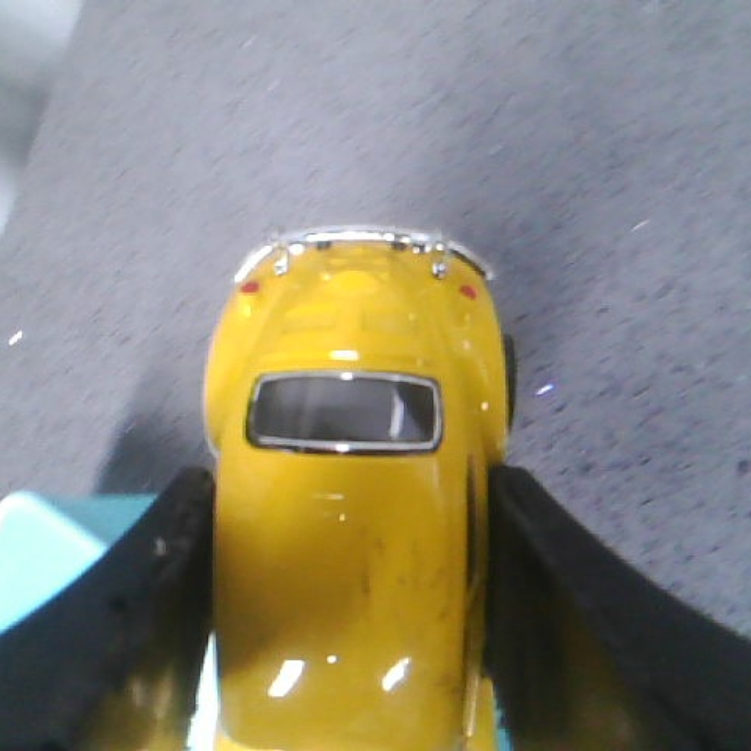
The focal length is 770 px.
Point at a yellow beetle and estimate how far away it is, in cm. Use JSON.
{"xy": [357, 402], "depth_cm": 9.8}
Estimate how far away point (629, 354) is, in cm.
28.2
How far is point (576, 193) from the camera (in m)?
0.29
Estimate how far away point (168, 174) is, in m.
0.37
